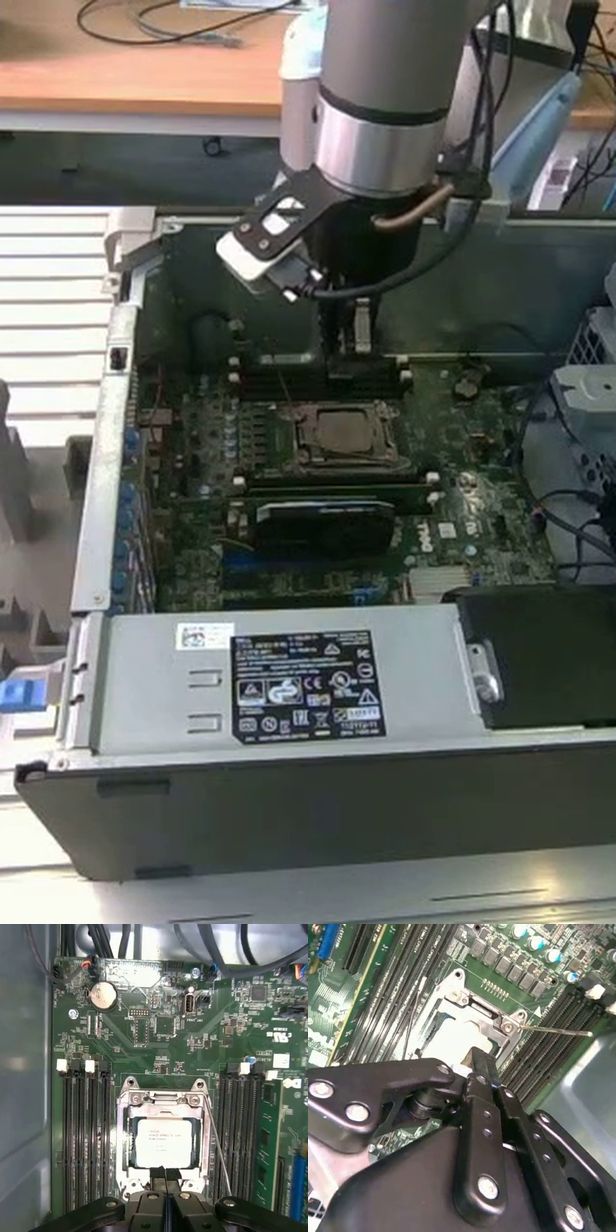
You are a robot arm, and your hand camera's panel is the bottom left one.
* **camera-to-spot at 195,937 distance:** 21.6 cm
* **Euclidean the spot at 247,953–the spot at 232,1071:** 9.9 cm
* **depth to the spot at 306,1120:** 21.5 cm
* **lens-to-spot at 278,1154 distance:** 21.7 cm
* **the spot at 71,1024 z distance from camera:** 20.2 cm
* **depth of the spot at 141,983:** 20.2 cm
